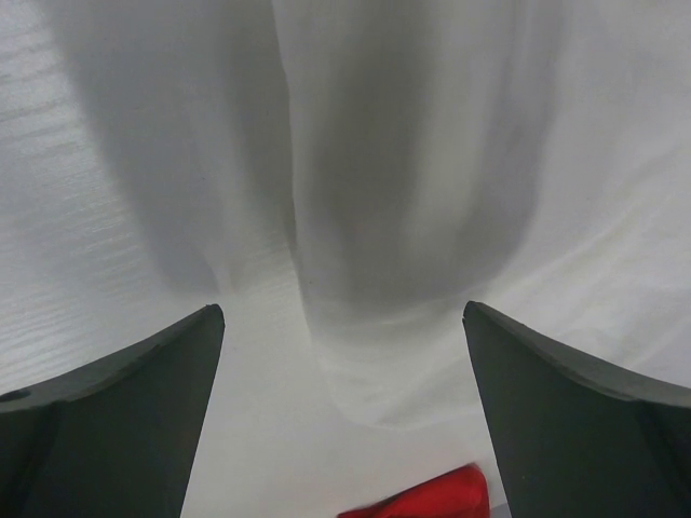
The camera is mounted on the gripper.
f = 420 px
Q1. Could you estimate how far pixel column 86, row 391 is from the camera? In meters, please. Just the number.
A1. 0.077

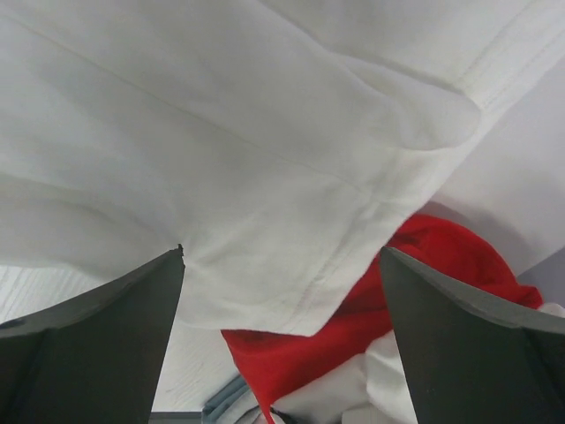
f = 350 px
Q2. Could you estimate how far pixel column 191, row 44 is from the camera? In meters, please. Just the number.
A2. 0.106

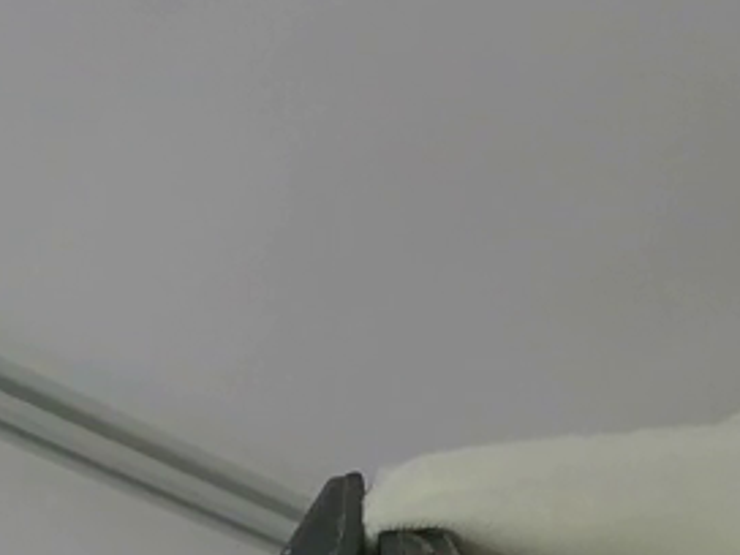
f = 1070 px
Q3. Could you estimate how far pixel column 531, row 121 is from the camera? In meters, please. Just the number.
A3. 0.423

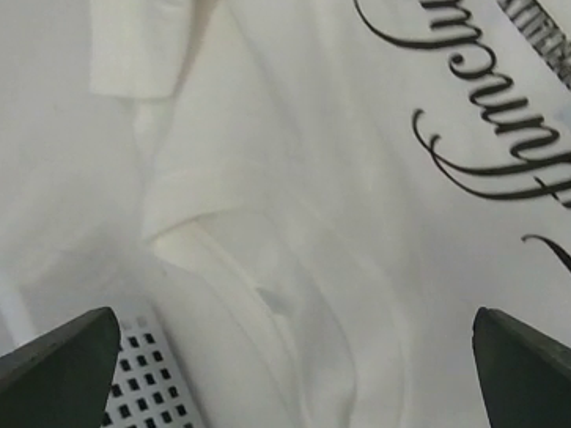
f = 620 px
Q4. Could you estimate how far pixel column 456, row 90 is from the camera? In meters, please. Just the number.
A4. 0.235

